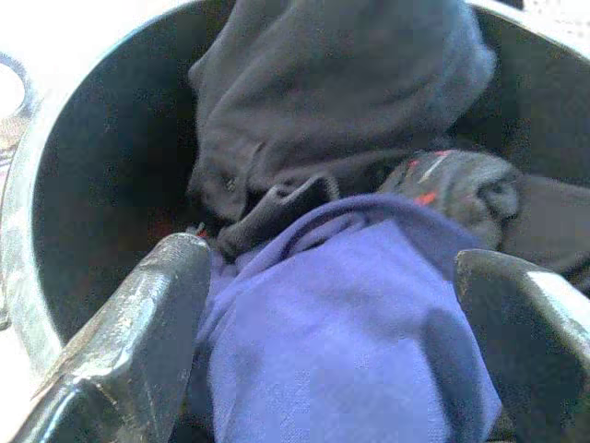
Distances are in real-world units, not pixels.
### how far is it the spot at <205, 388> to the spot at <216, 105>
around 15.1 centimetres

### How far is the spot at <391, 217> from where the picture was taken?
around 16.1 centimetres

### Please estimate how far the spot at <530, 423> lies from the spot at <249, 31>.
around 19.2 centimetres

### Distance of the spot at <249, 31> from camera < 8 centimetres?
no

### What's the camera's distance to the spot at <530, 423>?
around 7.2 centimetres

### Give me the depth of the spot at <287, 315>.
around 11.3 centimetres

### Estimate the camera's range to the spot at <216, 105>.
around 20.9 centimetres

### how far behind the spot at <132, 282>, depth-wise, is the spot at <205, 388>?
around 4.4 centimetres

